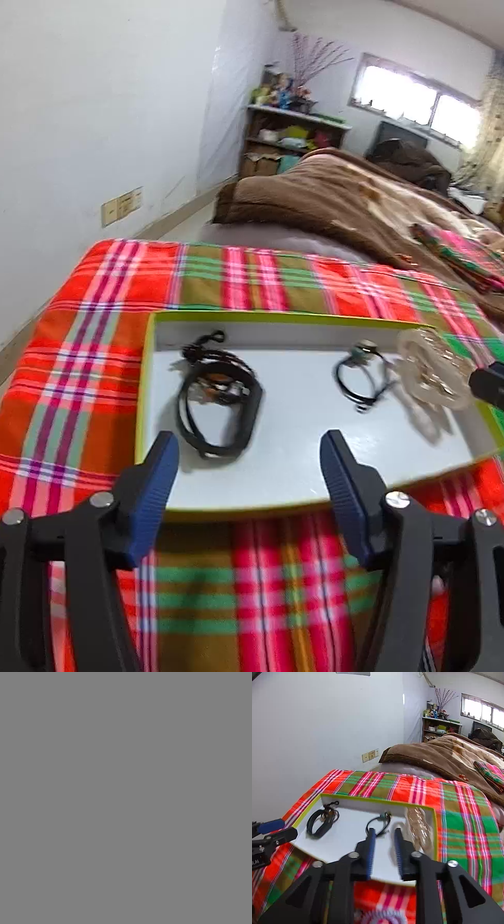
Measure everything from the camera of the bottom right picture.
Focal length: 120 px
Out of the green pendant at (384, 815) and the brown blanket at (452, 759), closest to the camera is the green pendant.
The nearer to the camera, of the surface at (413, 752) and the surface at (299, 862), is the surface at (299, 862).
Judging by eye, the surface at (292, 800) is 75.4 cm from the camera.
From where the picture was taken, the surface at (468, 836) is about 18.3 cm away.
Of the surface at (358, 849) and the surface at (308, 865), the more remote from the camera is the surface at (308, 865).
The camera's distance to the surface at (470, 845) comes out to 16.8 cm.
